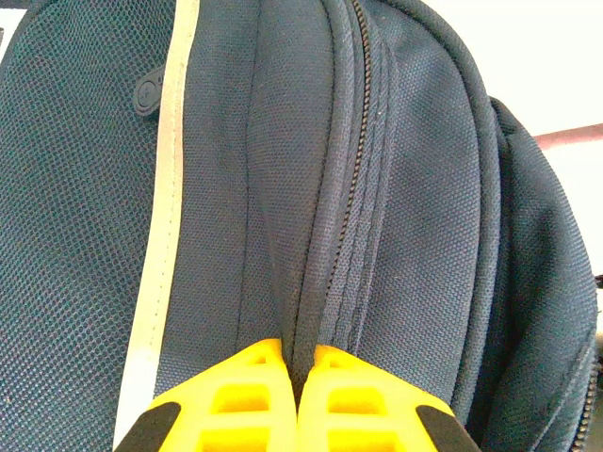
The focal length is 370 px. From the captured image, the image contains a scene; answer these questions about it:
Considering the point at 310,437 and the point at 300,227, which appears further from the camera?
the point at 300,227

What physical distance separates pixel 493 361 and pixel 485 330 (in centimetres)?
1.7

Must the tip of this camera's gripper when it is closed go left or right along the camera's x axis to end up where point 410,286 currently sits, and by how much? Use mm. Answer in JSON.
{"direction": "right", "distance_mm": 29}

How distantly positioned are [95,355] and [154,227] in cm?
4.6

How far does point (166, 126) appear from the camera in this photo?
0.405ft

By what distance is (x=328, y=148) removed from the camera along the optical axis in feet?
0.29

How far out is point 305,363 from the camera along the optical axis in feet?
0.26

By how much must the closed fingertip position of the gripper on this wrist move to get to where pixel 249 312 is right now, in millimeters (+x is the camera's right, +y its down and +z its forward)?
(-14, -10, 14)

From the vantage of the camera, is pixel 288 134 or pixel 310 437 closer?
pixel 310 437

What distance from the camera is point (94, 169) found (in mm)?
132

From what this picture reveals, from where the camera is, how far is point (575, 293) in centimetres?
9.9

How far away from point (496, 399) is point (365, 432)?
6.9cm

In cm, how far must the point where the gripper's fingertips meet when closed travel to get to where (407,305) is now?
3.2

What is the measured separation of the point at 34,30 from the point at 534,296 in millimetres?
202

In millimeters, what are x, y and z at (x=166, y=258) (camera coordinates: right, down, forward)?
(-41, 9, 118)

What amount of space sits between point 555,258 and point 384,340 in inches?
2.17

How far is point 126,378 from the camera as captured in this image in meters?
0.11

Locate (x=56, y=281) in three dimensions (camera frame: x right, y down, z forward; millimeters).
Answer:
(-82, 18, 125)

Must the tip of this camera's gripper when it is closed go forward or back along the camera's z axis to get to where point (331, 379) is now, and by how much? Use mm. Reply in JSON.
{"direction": "back", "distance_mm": 22}

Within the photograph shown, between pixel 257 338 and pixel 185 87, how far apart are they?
8.5 centimetres

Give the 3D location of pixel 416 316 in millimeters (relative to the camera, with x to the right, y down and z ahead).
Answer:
(31, 23, 95)

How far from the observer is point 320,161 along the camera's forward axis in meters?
0.09

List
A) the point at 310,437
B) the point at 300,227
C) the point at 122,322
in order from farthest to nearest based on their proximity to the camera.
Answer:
the point at 122,322, the point at 300,227, the point at 310,437

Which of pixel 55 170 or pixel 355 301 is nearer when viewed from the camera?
pixel 355 301

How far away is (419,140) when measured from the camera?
10.5cm

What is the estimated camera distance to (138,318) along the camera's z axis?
115mm

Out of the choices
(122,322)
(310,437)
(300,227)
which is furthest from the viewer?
(122,322)
